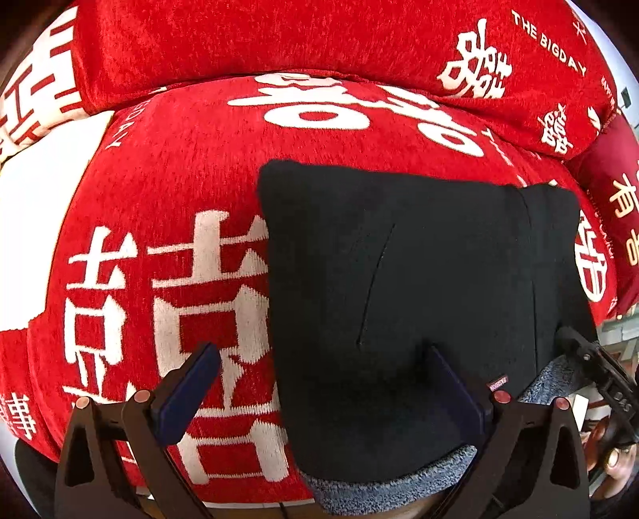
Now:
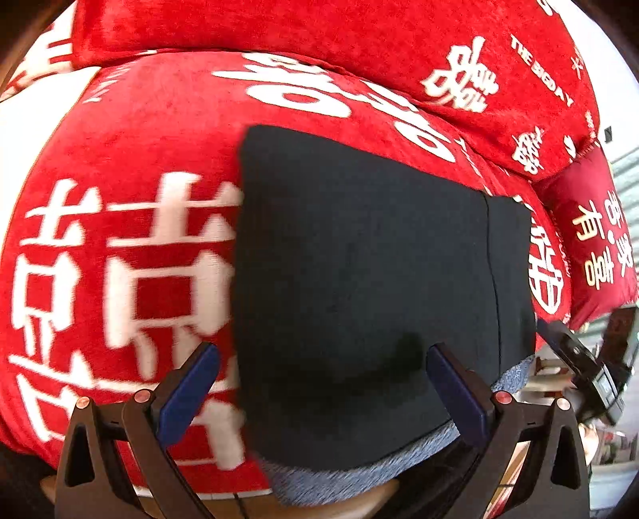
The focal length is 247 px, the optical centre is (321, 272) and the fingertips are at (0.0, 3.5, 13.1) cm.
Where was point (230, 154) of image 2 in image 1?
[255, 188]
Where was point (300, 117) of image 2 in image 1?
[320, 137]
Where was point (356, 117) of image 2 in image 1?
[377, 126]
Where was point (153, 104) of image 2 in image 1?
[173, 144]
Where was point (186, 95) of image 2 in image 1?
[204, 130]
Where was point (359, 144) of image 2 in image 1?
[381, 154]
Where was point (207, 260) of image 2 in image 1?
[246, 294]
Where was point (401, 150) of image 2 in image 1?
[428, 154]
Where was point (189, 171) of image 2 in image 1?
[218, 208]
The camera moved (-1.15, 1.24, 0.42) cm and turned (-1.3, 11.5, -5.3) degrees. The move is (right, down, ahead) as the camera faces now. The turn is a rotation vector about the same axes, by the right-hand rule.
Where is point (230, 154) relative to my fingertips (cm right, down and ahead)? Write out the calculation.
In image 1: (255, 188)
Lens distortion: too large to triangulate
Depth ≈ 16.8 cm
Right of the camera ≈ -7.1 cm
Down from the camera ≈ -9.2 cm
Offset = (right, down, depth) − fingertips = (-7.1, -9.2, 16.8) − (0.0, 3.5, 13.1) = (-7.1, -12.7, 3.7) cm
Between the fingers? no
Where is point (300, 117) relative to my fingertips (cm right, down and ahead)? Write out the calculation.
In image 1: (320, 137)
Lens distortion: too large to triangulate
Depth ≈ 21.6 cm
Right of the camera ≈ -2.1 cm
Down from the camera ≈ -15.8 cm
Offset = (right, down, depth) − fingertips = (-2.1, -15.8, 21.6) − (0.0, 3.5, 13.1) = (-2.1, -19.3, 8.5) cm
Between the fingers? no
